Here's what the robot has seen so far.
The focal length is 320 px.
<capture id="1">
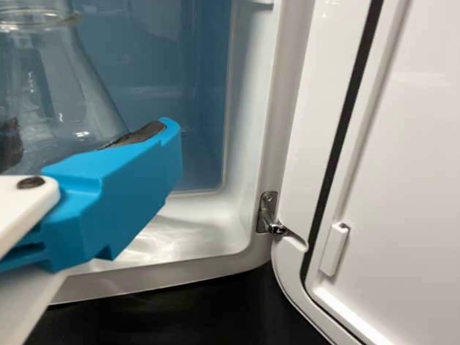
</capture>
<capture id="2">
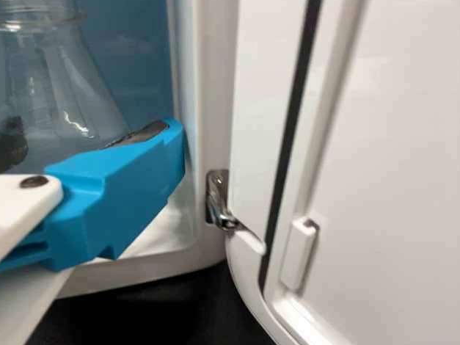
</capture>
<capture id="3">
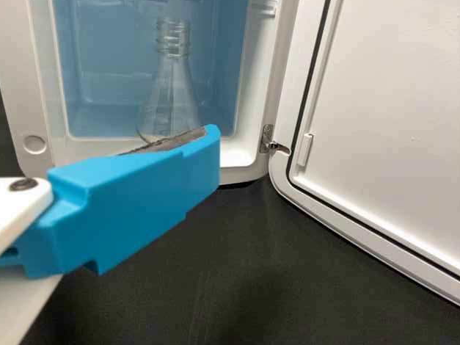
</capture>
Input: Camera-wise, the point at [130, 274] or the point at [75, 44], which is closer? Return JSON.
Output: {"result": "point at [130, 274]"}
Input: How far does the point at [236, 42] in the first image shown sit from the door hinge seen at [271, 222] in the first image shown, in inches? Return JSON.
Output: {"result_in": 5.0}
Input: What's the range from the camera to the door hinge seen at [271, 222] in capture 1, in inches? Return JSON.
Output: {"result_in": 8.3}
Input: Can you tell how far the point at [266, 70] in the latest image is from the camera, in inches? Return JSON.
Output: {"result_in": 13.1}
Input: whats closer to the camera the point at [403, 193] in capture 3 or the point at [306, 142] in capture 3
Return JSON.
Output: {"result": "point at [403, 193] in capture 3"}
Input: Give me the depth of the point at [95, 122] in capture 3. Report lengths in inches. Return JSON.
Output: {"result_in": 16.8}
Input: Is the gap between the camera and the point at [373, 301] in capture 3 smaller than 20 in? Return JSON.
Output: {"result": true}
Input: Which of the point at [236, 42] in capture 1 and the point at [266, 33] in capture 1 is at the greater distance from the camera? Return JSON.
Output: {"result": "point at [236, 42] in capture 1"}
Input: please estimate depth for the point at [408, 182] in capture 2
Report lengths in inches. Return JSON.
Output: {"result_in": 3.3}
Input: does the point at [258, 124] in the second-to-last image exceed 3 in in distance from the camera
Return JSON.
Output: {"result": true}
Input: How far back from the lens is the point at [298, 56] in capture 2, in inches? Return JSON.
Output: {"result_in": 3.7}
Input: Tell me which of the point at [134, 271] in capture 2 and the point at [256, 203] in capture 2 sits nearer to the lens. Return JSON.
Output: {"result": "point at [256, 203] in capture 2"}
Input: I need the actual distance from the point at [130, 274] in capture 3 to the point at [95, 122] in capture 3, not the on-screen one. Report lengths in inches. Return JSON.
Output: {"result_in": 9.9}
